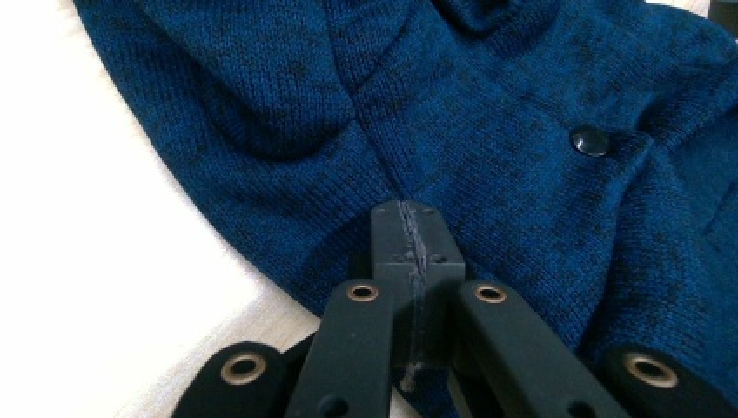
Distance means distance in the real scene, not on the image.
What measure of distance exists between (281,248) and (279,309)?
0.67 inches

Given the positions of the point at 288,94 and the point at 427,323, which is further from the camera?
the point at 288,94

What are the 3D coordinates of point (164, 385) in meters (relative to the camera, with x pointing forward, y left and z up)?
(0.095, 0.052, -0.045)

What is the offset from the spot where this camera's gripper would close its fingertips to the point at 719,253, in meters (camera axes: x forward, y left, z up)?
(0.012, -0.108, -0.007)

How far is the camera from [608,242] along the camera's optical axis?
12.2cm

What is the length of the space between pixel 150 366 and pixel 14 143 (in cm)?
7.7

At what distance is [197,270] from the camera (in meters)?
0.106

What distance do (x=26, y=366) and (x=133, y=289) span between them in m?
0.027

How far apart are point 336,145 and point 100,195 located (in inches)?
2.74

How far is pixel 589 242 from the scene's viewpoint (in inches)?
4.67

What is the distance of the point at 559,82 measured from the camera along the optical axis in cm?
15.1

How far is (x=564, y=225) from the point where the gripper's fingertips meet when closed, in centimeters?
5.4

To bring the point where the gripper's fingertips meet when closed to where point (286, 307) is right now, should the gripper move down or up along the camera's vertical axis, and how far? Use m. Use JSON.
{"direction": "down", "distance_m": 0.020}

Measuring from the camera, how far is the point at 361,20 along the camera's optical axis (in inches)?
4.52

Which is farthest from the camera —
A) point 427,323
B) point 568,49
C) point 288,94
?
point 568,49

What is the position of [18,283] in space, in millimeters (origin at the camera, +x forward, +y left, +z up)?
(97, 91, -19)

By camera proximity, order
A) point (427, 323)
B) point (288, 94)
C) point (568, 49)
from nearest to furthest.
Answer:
point (427, 323), point (288, 94), point (568, 49)

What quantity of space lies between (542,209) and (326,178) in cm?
7.2

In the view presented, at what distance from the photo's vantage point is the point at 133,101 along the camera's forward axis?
0.114 metres

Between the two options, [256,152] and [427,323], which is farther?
[256,152]

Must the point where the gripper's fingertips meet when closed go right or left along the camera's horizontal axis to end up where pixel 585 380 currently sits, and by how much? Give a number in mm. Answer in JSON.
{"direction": "right", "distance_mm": 20}

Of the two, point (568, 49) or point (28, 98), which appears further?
point (568, 49)

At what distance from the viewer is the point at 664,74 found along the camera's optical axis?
6.48 inches

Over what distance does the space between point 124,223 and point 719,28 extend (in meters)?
0.250

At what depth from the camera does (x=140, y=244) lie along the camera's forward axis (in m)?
0.105

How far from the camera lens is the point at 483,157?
0.114 m

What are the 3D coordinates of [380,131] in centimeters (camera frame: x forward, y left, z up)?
(10.5, -0.3, 2.2)
